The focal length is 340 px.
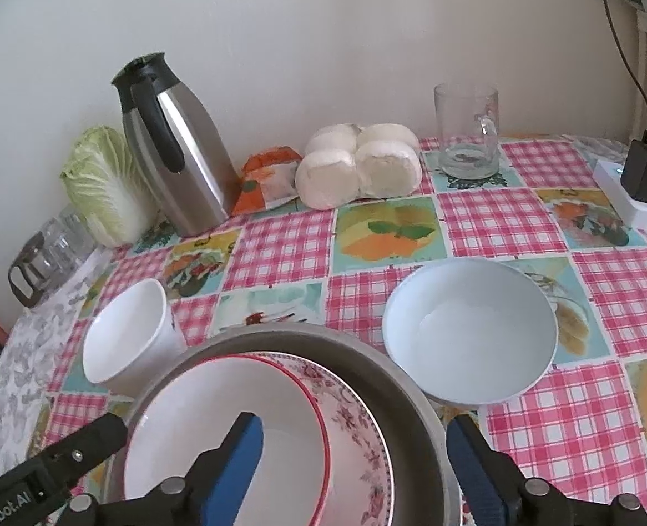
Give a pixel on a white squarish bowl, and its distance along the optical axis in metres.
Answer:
(122, 336), 0.322 metres

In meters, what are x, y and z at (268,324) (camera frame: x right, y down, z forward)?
(-0.037, 0.041, 0.226)

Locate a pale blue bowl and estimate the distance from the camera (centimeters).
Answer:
(468,325), 22.1 centimeters

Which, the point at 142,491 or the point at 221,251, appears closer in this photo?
the point at 142,491

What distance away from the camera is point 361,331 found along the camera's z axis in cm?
27.6

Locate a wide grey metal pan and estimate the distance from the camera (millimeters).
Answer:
[390, 381], 173 millimeters

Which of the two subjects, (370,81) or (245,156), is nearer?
(370,81)

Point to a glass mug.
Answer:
(468, 131)

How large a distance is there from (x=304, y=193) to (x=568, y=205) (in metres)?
0.32

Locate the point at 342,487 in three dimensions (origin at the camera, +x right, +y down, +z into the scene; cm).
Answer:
(0.9, 12.3, 15.8)

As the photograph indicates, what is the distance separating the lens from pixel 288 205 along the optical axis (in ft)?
1.50

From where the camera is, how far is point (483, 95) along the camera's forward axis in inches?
13.35

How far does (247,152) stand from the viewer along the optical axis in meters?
0.60

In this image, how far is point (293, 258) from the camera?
367mm

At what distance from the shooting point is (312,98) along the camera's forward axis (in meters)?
0.53

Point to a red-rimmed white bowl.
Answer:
[289, 436]

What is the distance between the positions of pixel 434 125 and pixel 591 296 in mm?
400

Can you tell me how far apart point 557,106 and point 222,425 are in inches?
26.34

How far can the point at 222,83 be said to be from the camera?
20.11 inches

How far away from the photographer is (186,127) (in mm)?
396

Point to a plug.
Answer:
[640,175]

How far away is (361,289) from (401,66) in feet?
1.29
